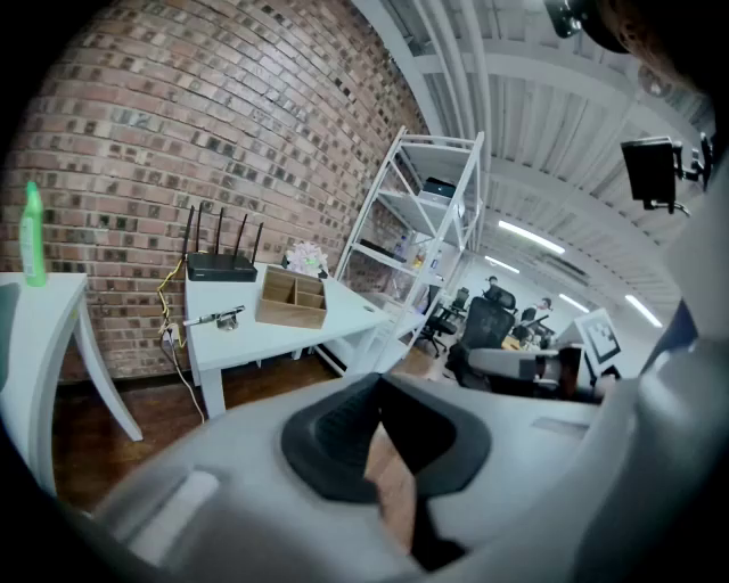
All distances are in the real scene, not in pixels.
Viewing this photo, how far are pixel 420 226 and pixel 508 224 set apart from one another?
186.8 centimetres

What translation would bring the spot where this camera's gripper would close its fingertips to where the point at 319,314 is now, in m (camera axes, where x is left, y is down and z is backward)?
(0.158, 0.019, -0.378)

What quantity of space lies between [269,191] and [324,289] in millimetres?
566

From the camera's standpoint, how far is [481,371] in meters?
0.155

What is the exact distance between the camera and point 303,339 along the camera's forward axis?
1.428 feet

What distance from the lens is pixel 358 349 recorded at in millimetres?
890

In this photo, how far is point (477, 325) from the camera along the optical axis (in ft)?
4.536

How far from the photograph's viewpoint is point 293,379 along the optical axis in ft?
3.459

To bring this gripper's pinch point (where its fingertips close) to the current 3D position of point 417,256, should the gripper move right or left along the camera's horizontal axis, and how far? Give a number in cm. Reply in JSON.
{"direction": "right", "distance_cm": 34.0}

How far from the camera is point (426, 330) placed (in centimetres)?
255.8

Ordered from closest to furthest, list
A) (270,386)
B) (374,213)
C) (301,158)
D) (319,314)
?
(319,314)
(301,158)
(270,386)
(374,213)

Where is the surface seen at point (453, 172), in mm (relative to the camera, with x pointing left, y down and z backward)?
(-621, -881, -1065)

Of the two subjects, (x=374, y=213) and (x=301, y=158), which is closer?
(x=301, y=158)

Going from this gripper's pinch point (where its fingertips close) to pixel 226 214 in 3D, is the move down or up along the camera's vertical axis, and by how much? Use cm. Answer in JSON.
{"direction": "up", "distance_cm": 37.5}

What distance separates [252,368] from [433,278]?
142.7cm

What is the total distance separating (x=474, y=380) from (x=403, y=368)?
0.873 metres

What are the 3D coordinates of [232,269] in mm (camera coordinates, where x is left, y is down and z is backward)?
(476, -72, -499)

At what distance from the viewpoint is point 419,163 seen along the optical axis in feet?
3.841

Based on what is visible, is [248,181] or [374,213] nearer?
[248,181]

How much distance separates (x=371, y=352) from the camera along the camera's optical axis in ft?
4.392

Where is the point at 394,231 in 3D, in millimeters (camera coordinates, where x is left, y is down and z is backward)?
(-235, -573, -1626)

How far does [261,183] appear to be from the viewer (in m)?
0.620

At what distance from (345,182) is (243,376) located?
1.380 meters

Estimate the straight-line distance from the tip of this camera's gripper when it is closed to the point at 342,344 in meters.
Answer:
1.324

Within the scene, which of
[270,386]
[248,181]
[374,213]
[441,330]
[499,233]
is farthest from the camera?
[499,233]

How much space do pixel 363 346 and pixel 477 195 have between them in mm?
1388
